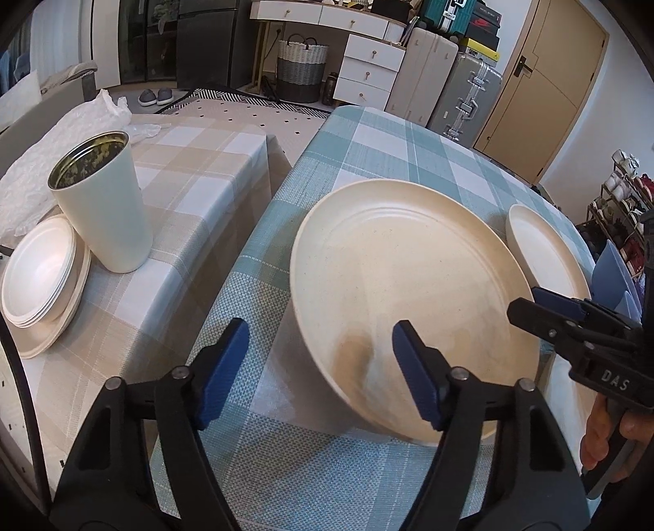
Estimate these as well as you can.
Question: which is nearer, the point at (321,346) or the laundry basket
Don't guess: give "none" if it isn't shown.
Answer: The point at (321,346) is in front.

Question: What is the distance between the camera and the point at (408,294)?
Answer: 19.4 centimetres.

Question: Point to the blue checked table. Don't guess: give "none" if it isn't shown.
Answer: (368,139)

